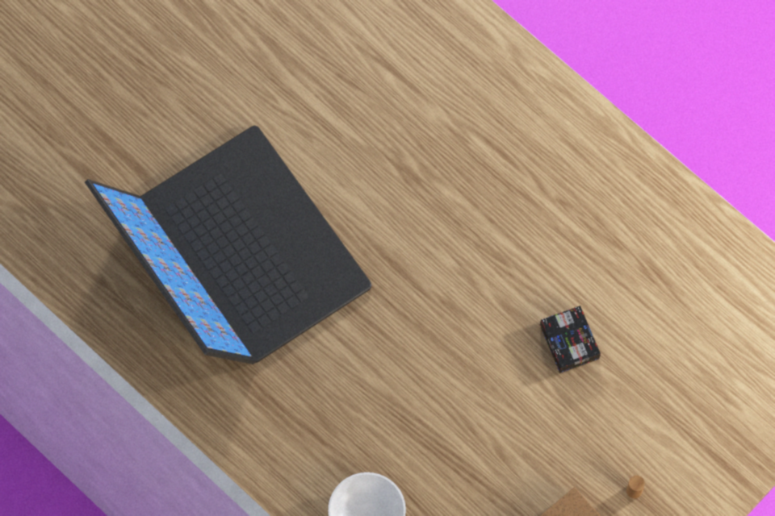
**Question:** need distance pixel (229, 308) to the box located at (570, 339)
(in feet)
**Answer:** 1.8 ft

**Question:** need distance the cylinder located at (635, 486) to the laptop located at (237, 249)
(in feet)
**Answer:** 2.5 ft

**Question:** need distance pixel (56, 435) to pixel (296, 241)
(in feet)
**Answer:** 1.9 ft

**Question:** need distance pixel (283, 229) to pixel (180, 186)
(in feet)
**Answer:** 0.6 ft

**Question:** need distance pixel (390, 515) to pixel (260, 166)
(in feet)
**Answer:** 2.1 ft

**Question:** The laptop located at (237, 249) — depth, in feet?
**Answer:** Maybe 15.3 ft.

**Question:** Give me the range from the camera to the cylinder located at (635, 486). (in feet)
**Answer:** I'd estimate 14.8 ft.

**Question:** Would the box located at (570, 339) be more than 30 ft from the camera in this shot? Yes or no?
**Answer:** No

